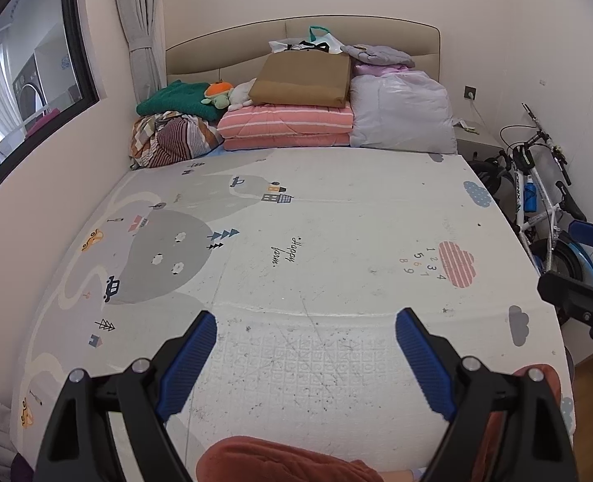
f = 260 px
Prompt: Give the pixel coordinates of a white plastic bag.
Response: [317, 40]

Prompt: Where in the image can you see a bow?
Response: Not in view.

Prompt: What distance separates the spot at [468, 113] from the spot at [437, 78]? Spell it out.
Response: Forty centimetres.

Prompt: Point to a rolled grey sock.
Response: Not found.

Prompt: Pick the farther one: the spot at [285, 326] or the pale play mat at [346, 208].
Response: The pale play mat at [346, 208].

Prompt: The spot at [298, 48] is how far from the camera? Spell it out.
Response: One hundred two centimetres.

